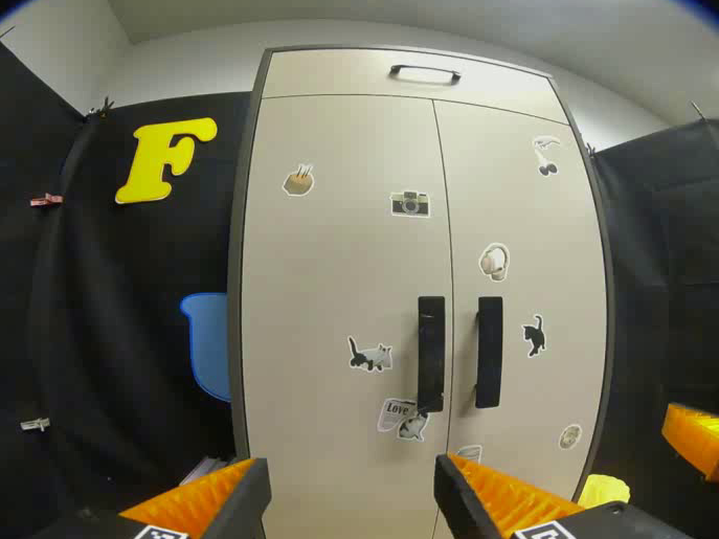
Prompt: i need the depth for the surface at (400, 192)
Report lengths in cm.
Response: 41.7 cm

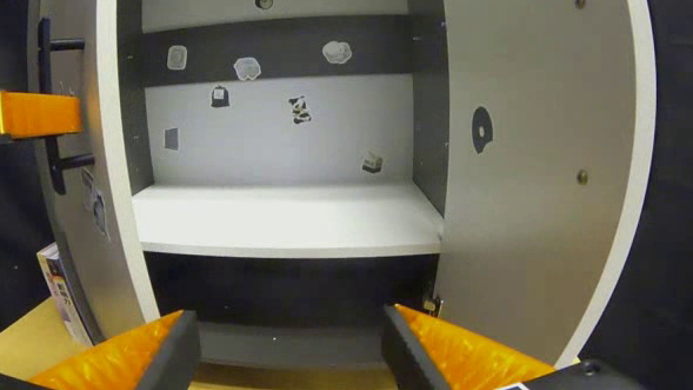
Prompt: i need the depth for the surface at (200, 39)
Report lengths in cm.
Response: 61.4 cm

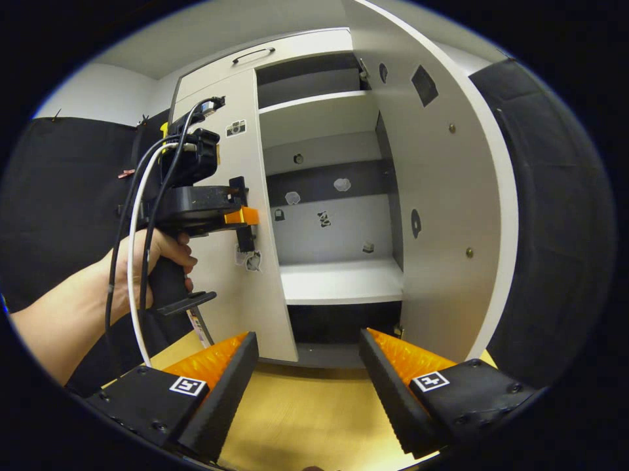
Prompt: i need the depth for the surface at (293, 393)
Report lengths in cm.
Response: 41.0 cm

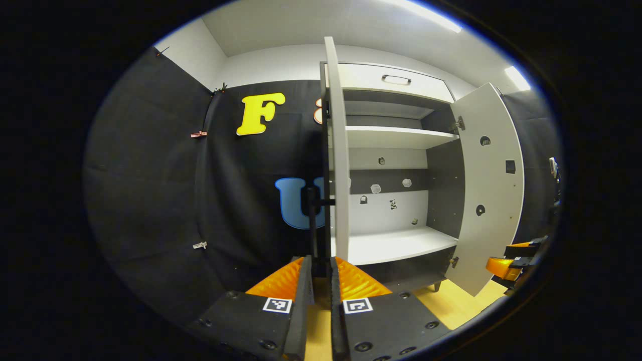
Prompt: i need the depth for the surface at (286, 76)
Report lengths in cm.
Response: 81.1 cm

